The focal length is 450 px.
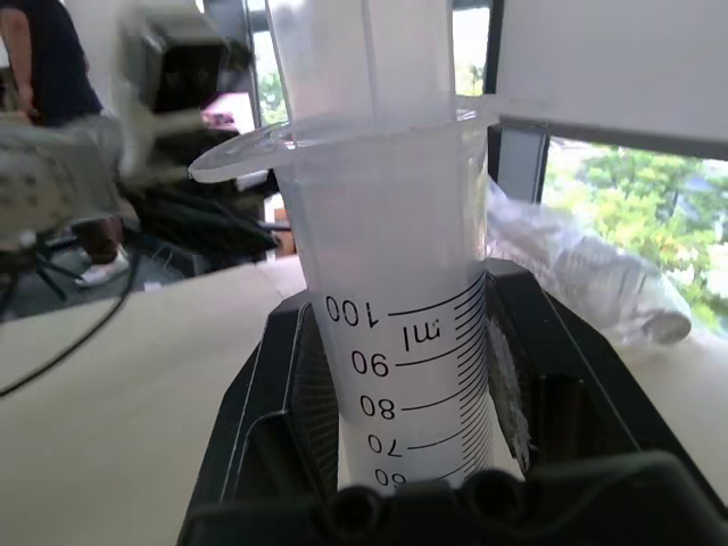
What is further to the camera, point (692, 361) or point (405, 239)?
point (692, 361)

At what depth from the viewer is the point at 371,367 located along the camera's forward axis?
0.265 ft

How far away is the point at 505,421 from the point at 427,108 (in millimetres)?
53

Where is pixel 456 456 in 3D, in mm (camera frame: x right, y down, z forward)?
(20, 37, 90)

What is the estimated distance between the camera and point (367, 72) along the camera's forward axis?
67mm

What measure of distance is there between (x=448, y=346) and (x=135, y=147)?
0.22 metres

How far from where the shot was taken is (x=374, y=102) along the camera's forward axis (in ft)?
0.23

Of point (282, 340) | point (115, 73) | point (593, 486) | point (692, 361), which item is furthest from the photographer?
point (692, 361)

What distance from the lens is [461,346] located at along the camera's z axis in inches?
3.17

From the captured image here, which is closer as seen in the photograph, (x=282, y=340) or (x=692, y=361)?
(x=282, y=340)

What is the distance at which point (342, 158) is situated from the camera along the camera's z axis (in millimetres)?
69

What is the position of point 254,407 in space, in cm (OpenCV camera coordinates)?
(-1.5, 1.9, 6.3)

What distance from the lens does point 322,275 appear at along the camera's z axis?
0.08m

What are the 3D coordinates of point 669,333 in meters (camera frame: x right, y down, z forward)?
(0.307, 0.059, 0.439)

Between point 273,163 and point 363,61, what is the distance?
21 mm

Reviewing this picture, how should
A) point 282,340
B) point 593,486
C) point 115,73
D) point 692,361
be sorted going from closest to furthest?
point 593,486 → point 282,340 → point 115,73 → point 692,361

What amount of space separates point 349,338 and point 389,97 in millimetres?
41

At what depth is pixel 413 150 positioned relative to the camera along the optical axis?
6.8 cm

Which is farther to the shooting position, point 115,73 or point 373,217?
point 115,73

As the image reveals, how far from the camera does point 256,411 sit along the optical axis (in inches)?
2.47

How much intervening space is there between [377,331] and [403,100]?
3.8 cm

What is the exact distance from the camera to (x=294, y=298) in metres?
0.09
